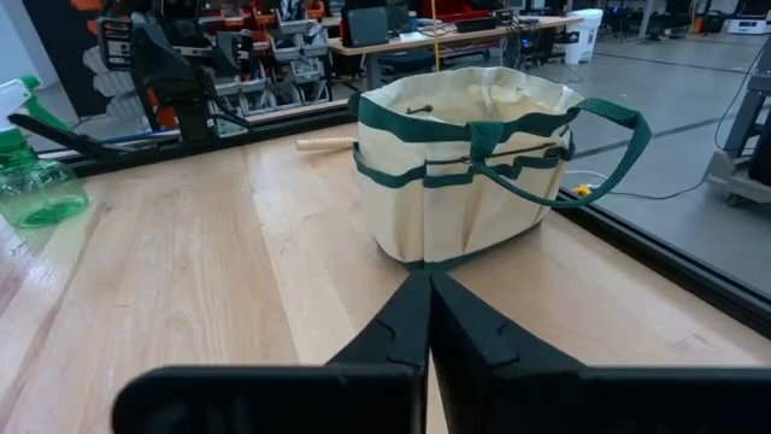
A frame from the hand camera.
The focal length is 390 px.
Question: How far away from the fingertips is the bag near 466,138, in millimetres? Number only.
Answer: 179

